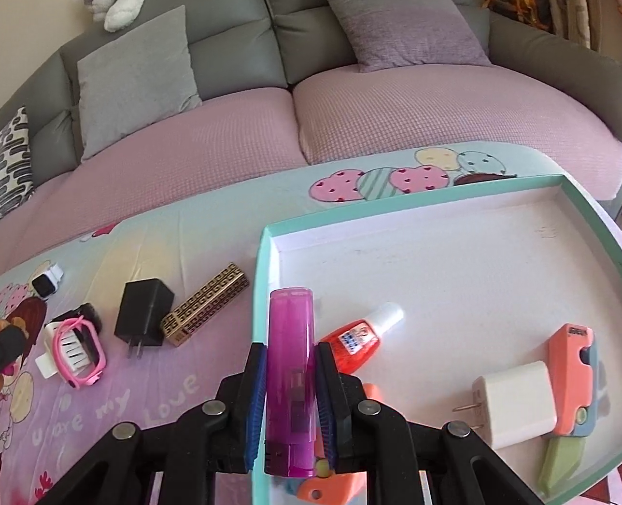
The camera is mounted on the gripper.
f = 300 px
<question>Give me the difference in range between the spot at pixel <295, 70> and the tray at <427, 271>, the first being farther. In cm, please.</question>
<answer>56.1 cm farther.</answer>
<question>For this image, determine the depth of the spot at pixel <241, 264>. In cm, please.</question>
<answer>About 25.1 cm from the camera.</answer>
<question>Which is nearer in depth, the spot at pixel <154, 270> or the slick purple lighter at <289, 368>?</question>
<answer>Looks like the slick purple lighter at <289, 368>.</answer>
